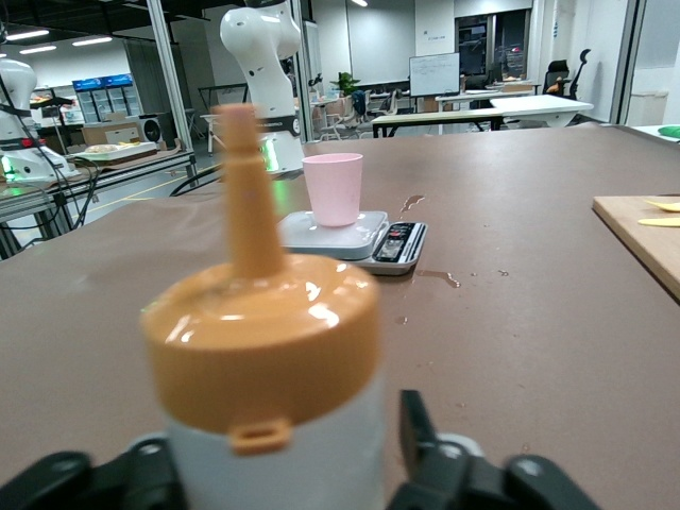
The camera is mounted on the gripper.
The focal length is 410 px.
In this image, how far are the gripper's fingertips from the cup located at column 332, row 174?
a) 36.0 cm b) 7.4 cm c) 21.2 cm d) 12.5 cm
a)
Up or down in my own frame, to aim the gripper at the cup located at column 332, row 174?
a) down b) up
b)
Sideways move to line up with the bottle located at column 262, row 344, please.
left: 0.5 cm
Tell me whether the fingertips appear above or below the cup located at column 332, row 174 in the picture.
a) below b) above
a)
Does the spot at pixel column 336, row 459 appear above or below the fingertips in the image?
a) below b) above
a)
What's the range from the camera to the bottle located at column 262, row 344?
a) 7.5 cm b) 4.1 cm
a)
